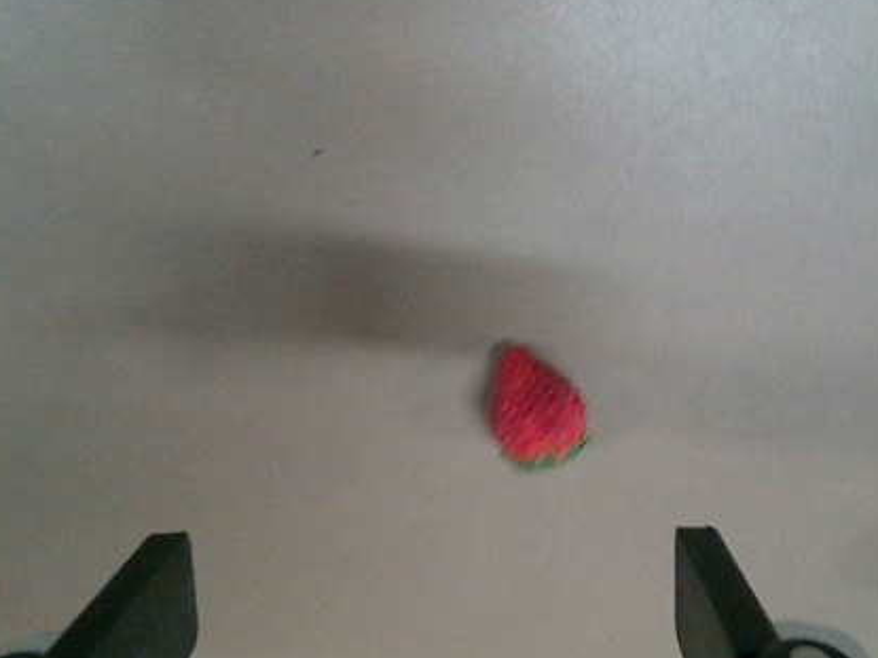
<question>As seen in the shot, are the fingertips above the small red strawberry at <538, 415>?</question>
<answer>no</answer>
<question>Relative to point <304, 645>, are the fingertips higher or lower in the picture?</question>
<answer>higher</answer>
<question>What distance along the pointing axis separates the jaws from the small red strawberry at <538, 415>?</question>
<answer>0.09 meters</answer>
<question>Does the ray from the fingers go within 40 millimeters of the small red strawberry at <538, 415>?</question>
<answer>yes</answer>
